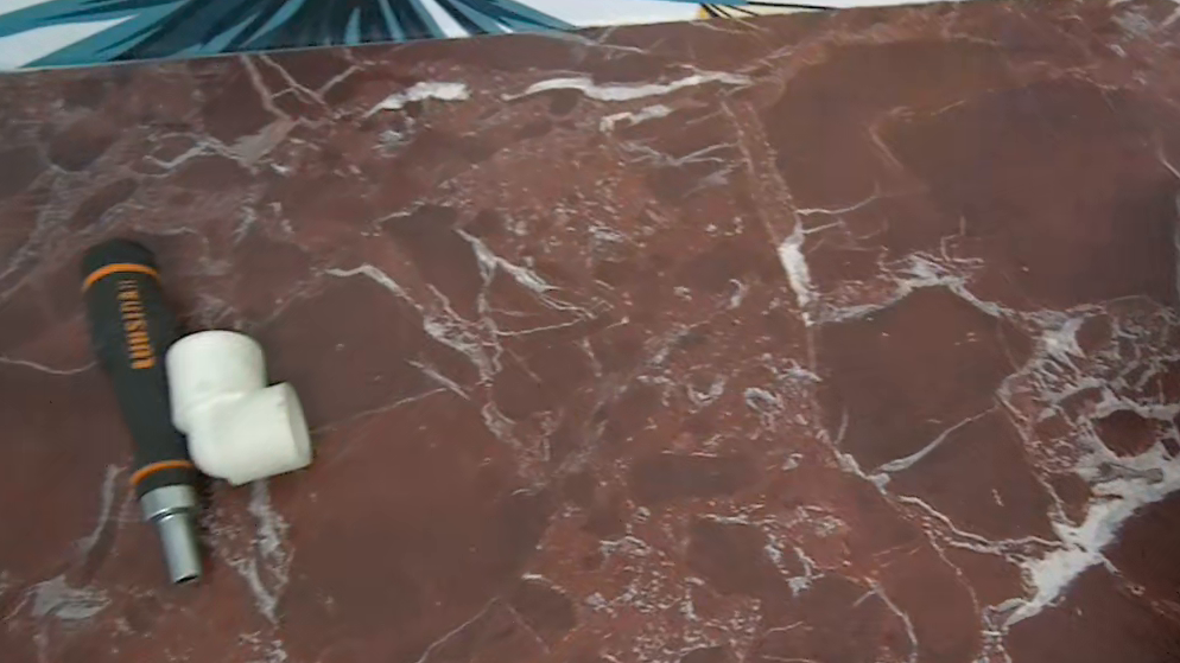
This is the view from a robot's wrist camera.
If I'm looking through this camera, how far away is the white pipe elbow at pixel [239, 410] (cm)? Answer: 32.3
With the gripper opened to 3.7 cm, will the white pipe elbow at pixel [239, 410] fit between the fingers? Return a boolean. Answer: false
